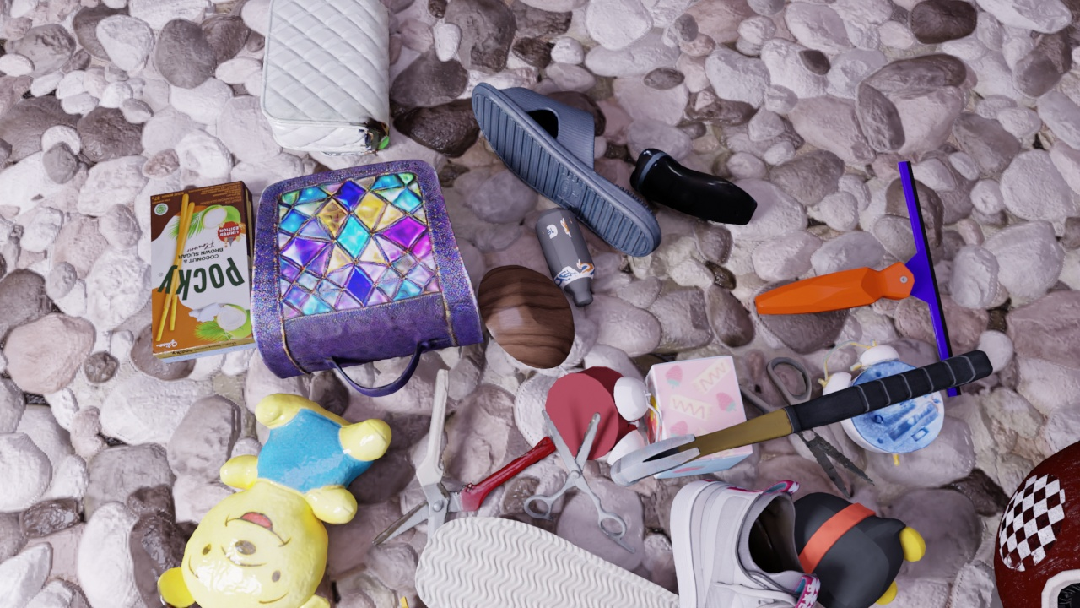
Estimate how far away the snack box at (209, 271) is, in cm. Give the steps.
Edges: (200, 187), (200, 357)
Actual size across the view ≈ 18.2 cm
Apparent size = 357 - 187 = 170 px
Focal length ≈ 770 px
Depth = focal length · actual size / apparent size = 770 · 18.2 / 170 = 82.4 cm
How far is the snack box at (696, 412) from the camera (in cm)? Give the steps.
Edges: (686, 359), (705, 473)
Actual size across the view ≈ 11.1 cm
Apparent size = √((705 - 686)² + (473 - 359)²) = 116 px
Depth = focal length · actual size / apparent size = 770 · 11.1 / 116 = 73.7 cm
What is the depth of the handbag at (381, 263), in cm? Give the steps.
Edges: (369, 164), (369, 396)
Actual size across the view ≈ 23.2 cm
Apparent size = 396 - 164 = 232 px
Depth = focal length · actual size / apparent size = 770 · 23.2 / 232 = 77.0 cm
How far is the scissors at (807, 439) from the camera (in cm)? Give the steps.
Edges: (769, 378), (872, 481)
Actual size across the view ≈ 14.2 cm
Apparent size = √((872 - 769)² + (481 - 378)²) = 146 px
Depth = focal length · actual size / apparent size = 770 · 14.2 / 146 = 74.9 cm
